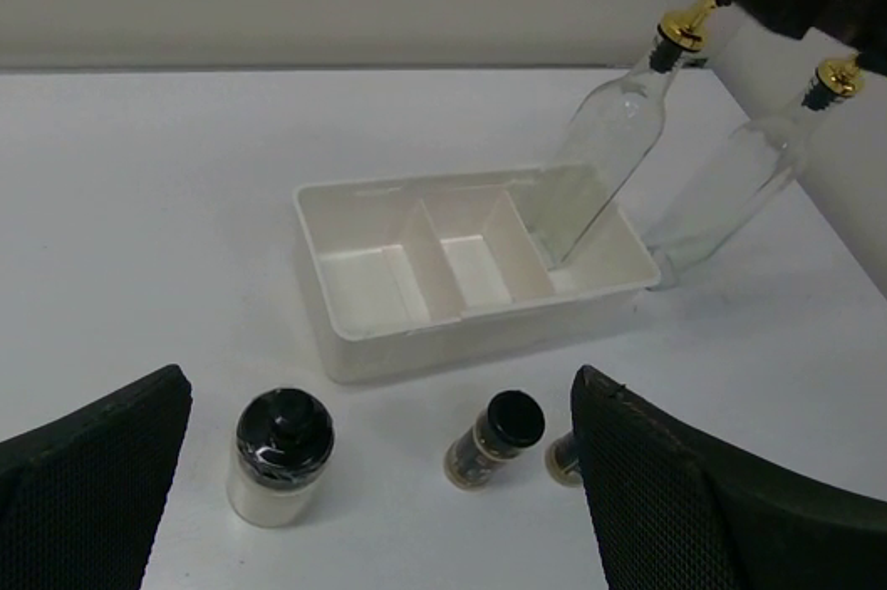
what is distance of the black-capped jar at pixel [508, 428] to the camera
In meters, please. 0.433 m
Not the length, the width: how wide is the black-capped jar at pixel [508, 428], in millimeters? 32 mm
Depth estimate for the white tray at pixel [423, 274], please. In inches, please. 23.1 in
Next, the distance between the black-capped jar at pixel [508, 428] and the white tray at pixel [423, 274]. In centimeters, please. 19.5 cm
